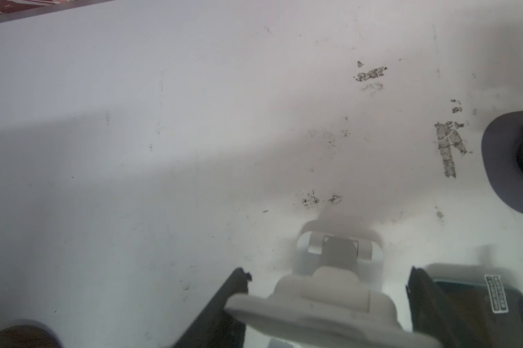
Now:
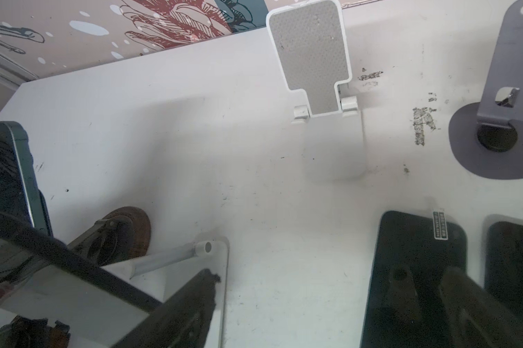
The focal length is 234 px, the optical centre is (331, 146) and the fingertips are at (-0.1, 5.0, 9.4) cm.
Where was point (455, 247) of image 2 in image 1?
[518, 319]
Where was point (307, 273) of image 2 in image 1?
out of view
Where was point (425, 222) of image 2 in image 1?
[479, 291]
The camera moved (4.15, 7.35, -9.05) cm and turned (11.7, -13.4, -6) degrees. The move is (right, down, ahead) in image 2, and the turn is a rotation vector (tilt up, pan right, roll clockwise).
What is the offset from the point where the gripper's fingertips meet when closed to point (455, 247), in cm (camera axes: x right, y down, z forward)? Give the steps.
In image 1: (518, 319)
Lens distortion: small
With the camera's turn undone = (518, 319) rotated by (-11.7, 13.4, 6) degrees = (670, 521)
Shift in y = 521 - 247 = 274 px
Pixels from centre = 521 - 146 = 375 px
Depth = (focal length * move down - pixels from centre * move ahead) / shift = (234 * 7.35 - 375 * (-9.05)) / 274 = (1719.9 - (-3393.75)) / 274 = 5113.65 / 274 = 18.7 cm
Right of the camera ≈ 10.0 cm
Down from the camera ≈ 7.5 cm
Offset = (right, down, depth) - fingertips = (10.0, 7.5, 18.7) - (-0.1, 5.0, 9.4) = (10.1, 2.5, 9.3) cm
Between the fingers? no
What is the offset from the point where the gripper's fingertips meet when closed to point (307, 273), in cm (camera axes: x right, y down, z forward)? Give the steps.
In image 1: out of view, so can't triangulate
Estimated depth ≈ 21.4 cm
Right of the camera ≈ -2.2 cm
Down from the camera ≈ 10.9 cm
Offset = (right, down, depth) - fingertips = (-2.2, 10.9, 21.4) - (-0.1, 5.0, 9.4) = (-2.1, 5.9, 12.0) cm
Between the fingers? no
